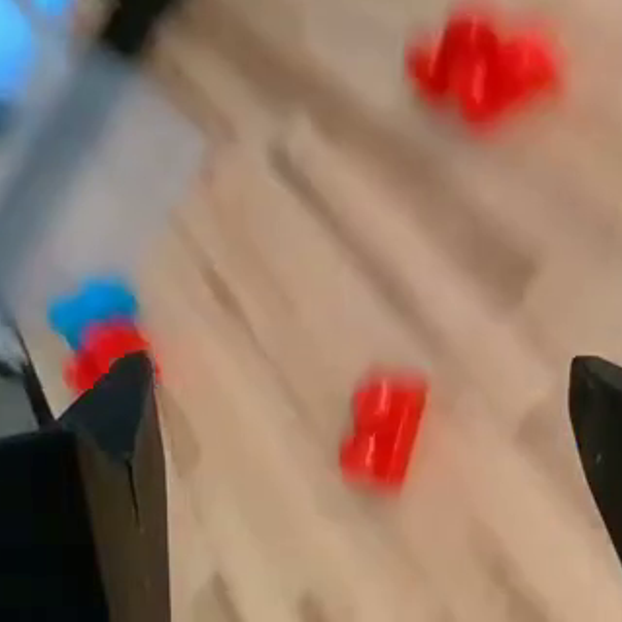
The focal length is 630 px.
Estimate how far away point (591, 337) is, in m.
0.33
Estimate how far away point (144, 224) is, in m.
0.54
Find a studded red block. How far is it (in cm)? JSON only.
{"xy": [387, 401], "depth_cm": 35.7}
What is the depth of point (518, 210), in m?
0.37
